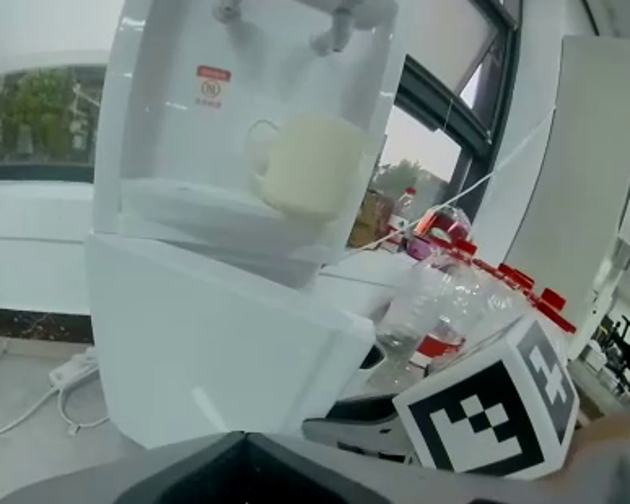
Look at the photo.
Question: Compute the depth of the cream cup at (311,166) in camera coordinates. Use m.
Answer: approx. 0.220 m

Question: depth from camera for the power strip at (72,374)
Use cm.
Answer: approx. 30.8 cm

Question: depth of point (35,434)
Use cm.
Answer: approx. 17.1 cm

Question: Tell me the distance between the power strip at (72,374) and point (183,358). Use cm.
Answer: approx. 40.5 cm

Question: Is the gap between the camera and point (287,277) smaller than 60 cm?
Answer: yes

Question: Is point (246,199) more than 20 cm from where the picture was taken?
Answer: yes

